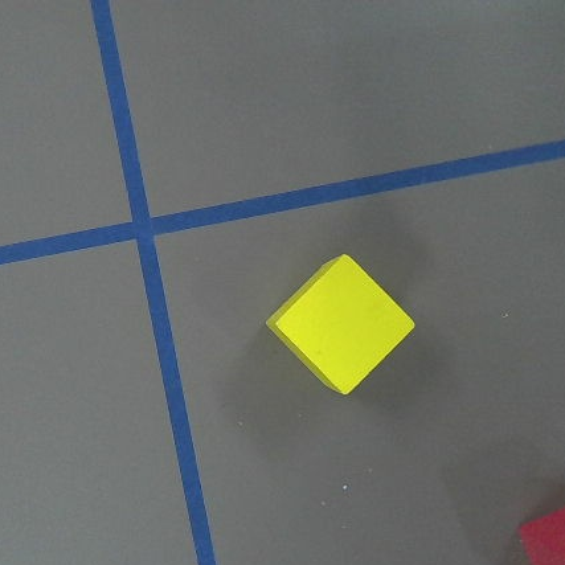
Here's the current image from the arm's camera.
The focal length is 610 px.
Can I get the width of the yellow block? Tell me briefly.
It measures about 5.2 cm.
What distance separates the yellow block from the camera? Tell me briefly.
29.6 cm or so.
